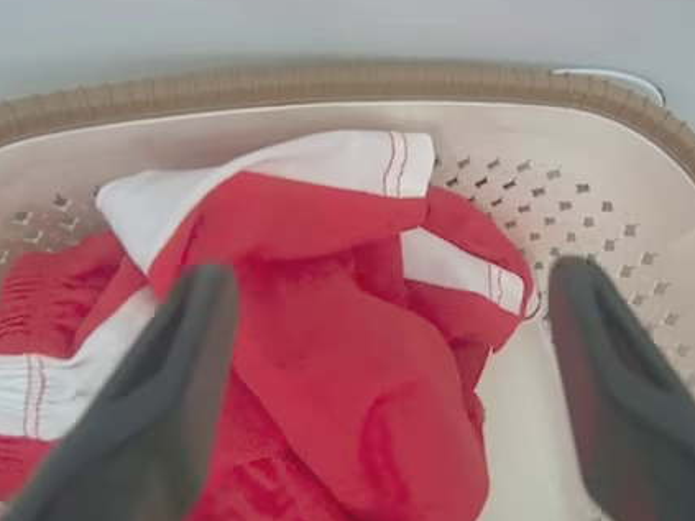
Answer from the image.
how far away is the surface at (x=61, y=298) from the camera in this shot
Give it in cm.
24.3 centimetres
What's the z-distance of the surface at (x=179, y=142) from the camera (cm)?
27.6 centimetres
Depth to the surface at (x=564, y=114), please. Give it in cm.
28.1 centimetres
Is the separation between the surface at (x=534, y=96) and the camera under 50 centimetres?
Yep
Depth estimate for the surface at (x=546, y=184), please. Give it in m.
0.308 metres
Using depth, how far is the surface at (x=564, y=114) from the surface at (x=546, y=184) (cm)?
3.5 centimetres
